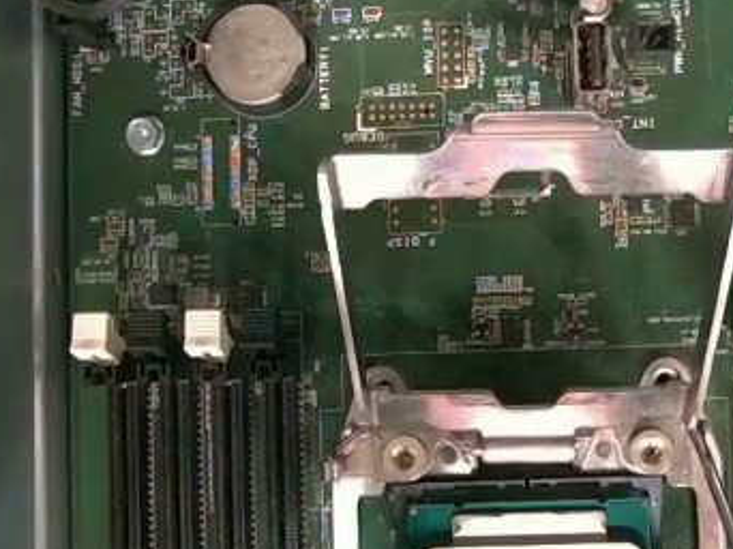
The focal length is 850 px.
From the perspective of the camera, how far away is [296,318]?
17.1cm

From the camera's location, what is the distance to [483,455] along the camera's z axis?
6.27 inches

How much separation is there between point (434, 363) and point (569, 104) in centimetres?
5.8

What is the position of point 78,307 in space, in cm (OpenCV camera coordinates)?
(-5.7, 0.7, 17.8)

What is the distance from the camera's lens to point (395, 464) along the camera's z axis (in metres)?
0.161

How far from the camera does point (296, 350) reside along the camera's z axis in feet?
0.558

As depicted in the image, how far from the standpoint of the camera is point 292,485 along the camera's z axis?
0.551 feet

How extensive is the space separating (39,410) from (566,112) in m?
0.116

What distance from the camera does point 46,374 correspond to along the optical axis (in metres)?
0.172

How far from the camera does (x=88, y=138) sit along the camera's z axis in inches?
7.09

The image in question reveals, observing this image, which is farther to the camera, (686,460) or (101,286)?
(101,286)

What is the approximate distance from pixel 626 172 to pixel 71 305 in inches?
4.45

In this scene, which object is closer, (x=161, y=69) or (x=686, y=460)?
(x=686, y=460)

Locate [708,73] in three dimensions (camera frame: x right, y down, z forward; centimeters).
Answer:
(6.8, -4.0, 16.2)

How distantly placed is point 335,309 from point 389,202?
0.024m

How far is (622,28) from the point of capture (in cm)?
16.4

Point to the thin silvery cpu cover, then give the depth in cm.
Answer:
(532, 153), 16.4 cm
